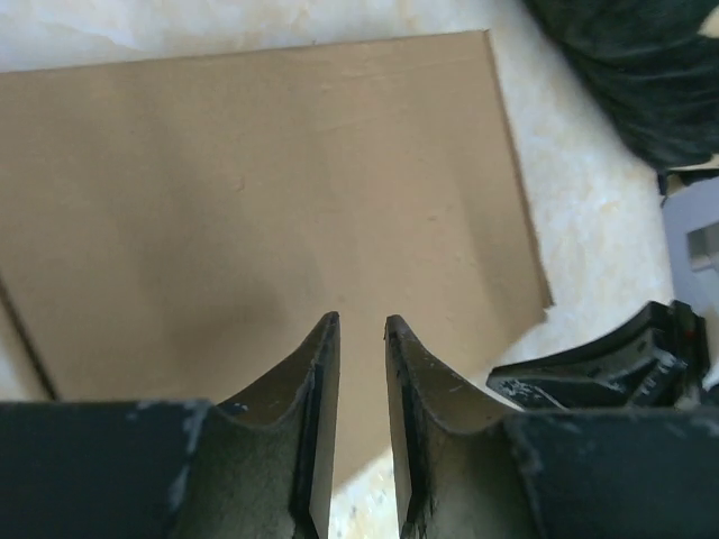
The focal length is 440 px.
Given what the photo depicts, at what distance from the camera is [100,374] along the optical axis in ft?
0.570

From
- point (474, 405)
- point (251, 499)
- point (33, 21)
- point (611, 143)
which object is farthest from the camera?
point (611, 143)

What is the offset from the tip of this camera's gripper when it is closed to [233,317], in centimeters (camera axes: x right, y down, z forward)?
(-6.3, 0.3, 5.7)

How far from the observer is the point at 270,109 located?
219mm

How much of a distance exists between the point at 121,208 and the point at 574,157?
15.94 inches

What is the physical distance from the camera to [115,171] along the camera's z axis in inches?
7.20

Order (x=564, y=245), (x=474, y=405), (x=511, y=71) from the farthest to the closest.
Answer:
(x=564, y=245) > (x=511, y=71) > (x=474, y=405)

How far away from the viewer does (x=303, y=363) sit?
0.101 meters

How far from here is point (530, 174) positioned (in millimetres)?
383

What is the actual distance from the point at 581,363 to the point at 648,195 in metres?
0.379

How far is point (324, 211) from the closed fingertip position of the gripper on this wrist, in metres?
0.102

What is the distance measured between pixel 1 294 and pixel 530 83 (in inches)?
15.66

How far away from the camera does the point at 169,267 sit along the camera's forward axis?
0.629 ft

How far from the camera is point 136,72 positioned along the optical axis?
7.43 inches

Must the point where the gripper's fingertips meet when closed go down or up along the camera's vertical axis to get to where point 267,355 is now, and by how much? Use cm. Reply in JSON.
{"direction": "down", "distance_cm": 2.3}

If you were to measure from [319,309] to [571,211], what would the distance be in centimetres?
30.8

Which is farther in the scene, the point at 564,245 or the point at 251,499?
the point at 564,245

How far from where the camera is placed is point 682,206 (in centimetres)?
60.0

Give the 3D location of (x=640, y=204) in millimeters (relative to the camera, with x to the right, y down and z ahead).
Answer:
(335, -79, 528)

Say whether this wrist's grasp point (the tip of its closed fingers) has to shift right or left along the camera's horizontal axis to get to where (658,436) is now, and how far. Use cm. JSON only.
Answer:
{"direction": "right", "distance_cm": 2.1}

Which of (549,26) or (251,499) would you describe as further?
(549,26)

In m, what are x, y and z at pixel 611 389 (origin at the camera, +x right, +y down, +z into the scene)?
(0.147, 0.071, 0.258)

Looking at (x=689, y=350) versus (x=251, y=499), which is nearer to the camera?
(x=251, y=499)

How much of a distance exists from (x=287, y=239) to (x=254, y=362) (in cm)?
6.2

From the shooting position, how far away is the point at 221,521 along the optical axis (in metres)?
0.039

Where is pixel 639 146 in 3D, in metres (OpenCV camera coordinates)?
(0.307, -0.138, 0.485)

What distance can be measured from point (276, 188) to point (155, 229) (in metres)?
0.061
